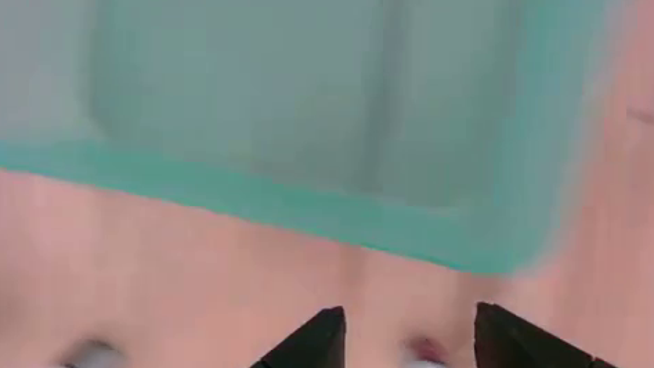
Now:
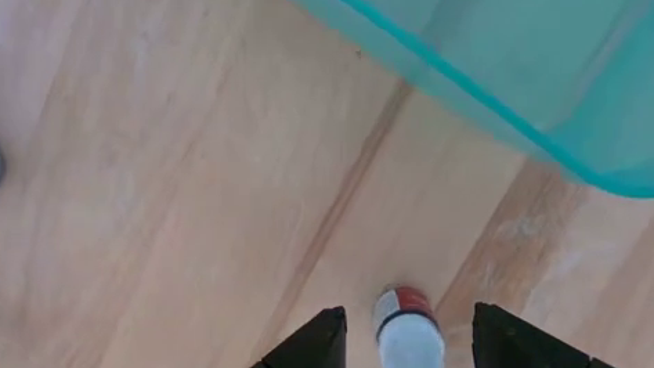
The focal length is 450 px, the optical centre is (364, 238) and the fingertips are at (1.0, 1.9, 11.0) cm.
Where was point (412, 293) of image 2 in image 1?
[422, 344]
